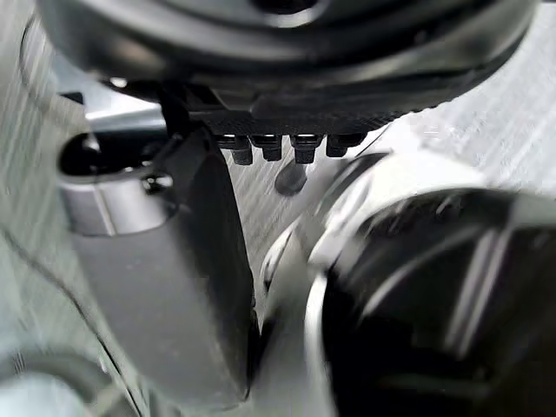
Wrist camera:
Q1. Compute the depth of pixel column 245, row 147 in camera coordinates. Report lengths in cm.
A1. 11.7 cm

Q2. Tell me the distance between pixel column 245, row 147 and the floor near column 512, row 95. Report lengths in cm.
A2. 65.5 cm

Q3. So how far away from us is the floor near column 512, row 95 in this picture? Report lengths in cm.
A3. 51.7 cm

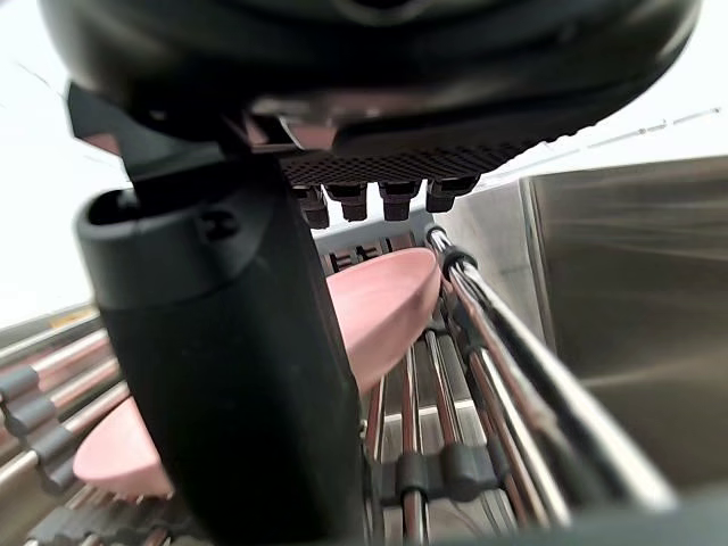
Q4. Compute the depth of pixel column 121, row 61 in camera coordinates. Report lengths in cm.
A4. 4.3 cm

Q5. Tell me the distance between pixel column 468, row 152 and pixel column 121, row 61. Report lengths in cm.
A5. 5.7 cm

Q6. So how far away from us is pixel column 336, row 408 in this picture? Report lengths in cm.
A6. 6.3 cm

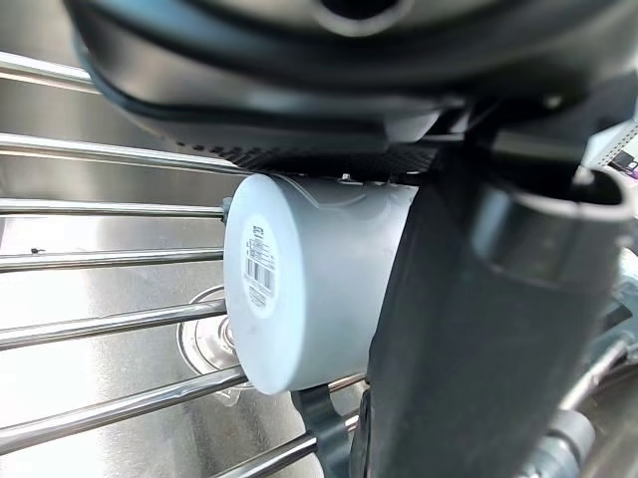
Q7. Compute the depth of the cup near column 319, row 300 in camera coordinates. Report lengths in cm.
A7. 7.4 cm

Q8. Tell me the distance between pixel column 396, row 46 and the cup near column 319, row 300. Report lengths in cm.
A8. 5.3 cm

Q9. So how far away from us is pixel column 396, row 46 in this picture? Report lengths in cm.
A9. 4.1 cm

